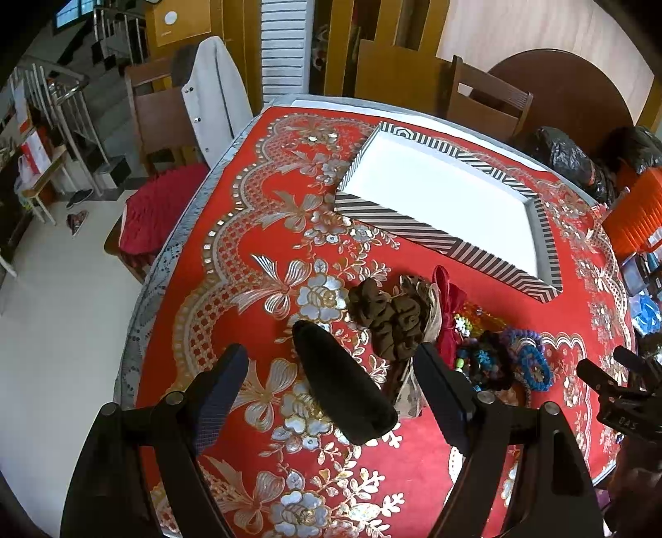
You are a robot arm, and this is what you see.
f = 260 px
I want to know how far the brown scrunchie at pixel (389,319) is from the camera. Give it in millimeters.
Roughly 209 mm.
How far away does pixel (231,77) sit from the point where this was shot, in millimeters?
Roughly 593 mm.
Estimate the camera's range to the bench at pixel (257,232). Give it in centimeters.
Roughly 27.3 cm.
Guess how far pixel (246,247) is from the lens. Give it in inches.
Roughly 10.3 in.
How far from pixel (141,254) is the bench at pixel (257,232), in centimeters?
Roughly 58.1 cm.
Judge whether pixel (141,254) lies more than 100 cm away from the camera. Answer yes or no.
No.
